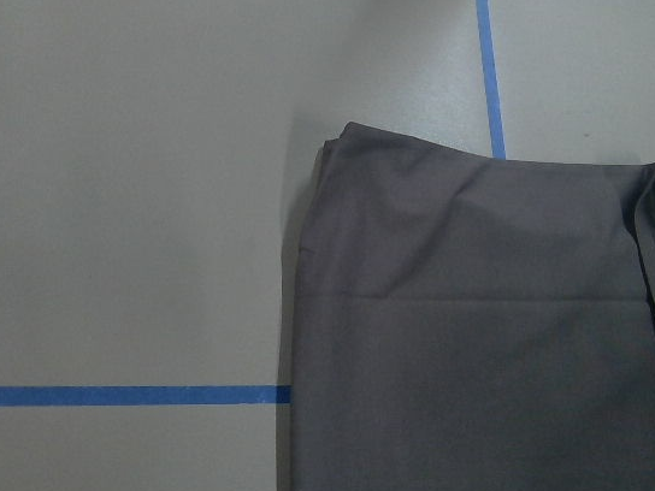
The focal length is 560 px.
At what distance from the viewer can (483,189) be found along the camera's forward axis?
1.266ft

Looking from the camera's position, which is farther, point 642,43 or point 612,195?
point 642,43

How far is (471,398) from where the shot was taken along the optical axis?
0.34m

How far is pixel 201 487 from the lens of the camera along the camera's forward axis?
0.30m

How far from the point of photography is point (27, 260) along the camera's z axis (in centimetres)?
31.5

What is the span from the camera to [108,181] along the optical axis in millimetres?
336

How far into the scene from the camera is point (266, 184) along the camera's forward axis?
35.6 centimetres

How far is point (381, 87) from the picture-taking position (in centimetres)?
39.5

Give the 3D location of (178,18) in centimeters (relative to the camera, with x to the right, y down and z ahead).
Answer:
(-10.0, -15.3, 37.9)

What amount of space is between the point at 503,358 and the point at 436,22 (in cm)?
25.0

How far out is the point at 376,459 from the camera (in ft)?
1.04

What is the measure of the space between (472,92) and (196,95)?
0.20 m

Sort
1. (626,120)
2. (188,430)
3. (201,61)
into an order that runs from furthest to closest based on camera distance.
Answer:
(626,120) → (201,61) → (188,430)

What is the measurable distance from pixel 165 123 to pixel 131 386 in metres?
0.16

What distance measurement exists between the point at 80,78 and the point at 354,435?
0.27m

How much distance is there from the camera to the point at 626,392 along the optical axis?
361 mm

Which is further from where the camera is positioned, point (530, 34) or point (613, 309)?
point (530, 34)

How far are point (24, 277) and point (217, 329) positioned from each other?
109mm

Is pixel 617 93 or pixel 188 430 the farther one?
pixel 617 93

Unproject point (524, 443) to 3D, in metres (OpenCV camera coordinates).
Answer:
(0.119, 0.120, 0.338)

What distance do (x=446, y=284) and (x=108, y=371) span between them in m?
0.21

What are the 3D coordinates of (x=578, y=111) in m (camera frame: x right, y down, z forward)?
(0.190, -0.102, 0.424)

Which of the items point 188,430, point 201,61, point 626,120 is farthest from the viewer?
point 626,120
